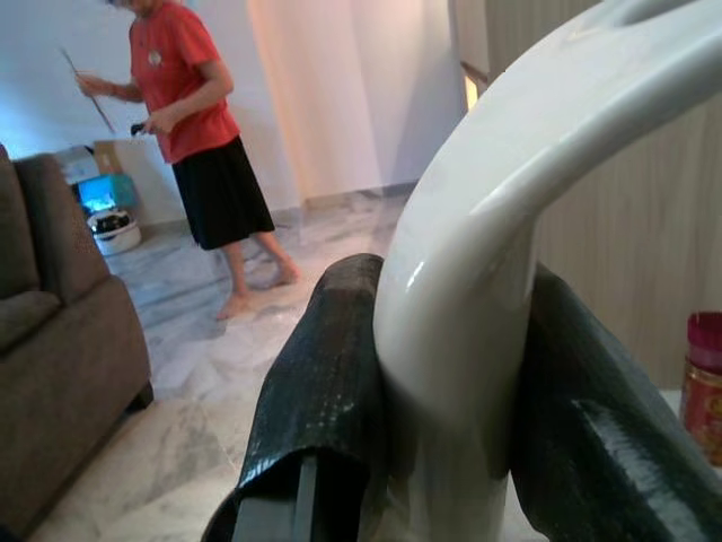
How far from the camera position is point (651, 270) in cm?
95.3

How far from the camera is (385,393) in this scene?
0.062m

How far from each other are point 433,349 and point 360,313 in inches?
0.55

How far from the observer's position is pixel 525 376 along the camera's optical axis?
0.212ft

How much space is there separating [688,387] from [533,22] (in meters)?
0.738

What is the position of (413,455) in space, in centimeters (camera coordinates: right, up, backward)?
(0.7, -2.8, -6.6)

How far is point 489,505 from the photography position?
7.7 cm

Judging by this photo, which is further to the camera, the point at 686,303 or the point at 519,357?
the point at 686,303

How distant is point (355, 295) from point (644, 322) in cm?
113.4

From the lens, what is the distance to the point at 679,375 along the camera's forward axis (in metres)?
1.054

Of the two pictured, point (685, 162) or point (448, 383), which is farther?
point (685, 162)

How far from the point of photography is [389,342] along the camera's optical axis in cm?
5.9

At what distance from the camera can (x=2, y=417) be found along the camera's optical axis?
925 millimetres

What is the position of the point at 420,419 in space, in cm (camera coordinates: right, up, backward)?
(0.8, -2.1, -6.2)

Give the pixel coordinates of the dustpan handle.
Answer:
(485, 260)

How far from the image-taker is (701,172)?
0.860 m
